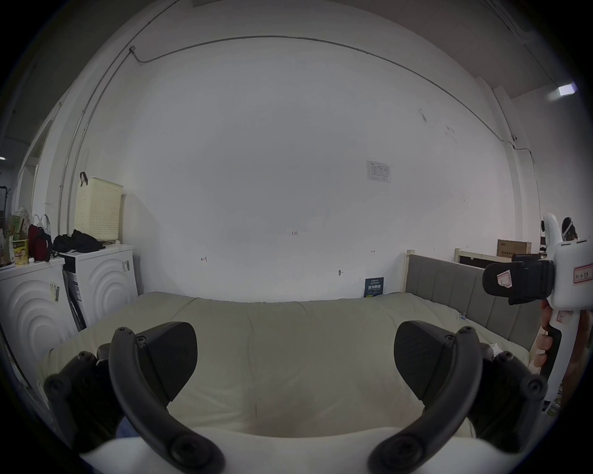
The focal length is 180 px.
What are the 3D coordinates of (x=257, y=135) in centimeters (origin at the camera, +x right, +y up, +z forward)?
(-28.7, 74.8, 112.2)

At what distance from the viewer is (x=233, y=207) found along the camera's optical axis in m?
1.130

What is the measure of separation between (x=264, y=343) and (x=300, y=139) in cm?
128.8

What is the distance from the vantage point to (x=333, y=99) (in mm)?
1176

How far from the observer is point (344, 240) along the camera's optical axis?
123.3 centimetres

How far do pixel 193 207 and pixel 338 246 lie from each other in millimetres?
1079

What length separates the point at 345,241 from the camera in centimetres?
123.5

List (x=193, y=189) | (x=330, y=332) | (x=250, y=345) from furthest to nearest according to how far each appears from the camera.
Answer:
(x=193, y=189) → (x=330, y=332) → (x=250, y=345)

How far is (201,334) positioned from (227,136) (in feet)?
4.171

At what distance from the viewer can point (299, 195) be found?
3.871 feet

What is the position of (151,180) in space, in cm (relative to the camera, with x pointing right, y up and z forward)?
(-115.6, 46.0, 103.7)

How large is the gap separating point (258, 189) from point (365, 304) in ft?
3.460

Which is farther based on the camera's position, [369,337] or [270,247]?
[270,247]

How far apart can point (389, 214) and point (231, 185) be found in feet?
3.988

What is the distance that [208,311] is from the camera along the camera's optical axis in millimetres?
868

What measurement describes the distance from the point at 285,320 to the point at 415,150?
1.781m

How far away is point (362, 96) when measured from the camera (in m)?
1.206

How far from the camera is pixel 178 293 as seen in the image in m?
1.090

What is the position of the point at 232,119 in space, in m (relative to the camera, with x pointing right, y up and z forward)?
(-0.491, 0.906, 1.091)

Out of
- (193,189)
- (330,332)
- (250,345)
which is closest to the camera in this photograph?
(250,345)

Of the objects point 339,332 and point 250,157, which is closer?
point 339,332

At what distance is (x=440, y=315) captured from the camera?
2.315ft

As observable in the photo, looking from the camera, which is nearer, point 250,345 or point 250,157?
point 250,345
